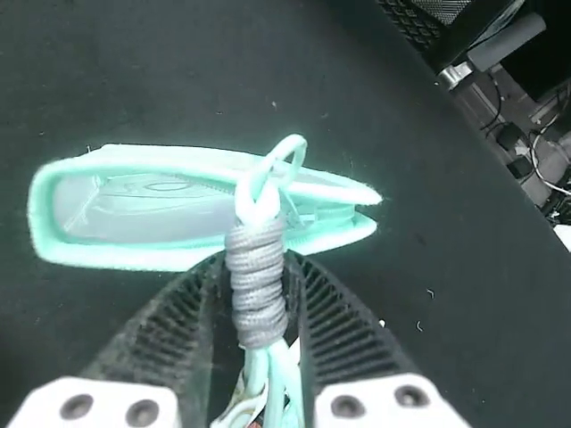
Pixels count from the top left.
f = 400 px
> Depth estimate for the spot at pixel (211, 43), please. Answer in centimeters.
37.9 cm
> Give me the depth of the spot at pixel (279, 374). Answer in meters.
0.132 m
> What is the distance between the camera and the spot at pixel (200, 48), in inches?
14.7 in
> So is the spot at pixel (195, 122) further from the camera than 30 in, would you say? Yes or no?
No
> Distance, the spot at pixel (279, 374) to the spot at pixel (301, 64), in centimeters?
33.1 cm
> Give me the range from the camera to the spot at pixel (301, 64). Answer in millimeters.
399 mm
